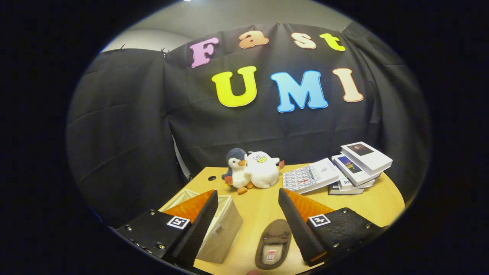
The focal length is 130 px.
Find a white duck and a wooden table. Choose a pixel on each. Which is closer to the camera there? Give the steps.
White duck: at (263, 169), depth ≈ 55.5 cm
Wooden table: at (263, 206), depth ≈ 45.0 cm
Depths: 45.0 < 55.5
Closer to the camera: wooden table
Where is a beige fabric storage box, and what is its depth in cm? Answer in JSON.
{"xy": [222, 228], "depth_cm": 24.6}
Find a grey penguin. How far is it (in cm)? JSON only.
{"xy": [235, 168], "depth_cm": 56.2}
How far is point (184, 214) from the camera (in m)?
0.081
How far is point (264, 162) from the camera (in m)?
0.570
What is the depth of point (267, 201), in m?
0.475
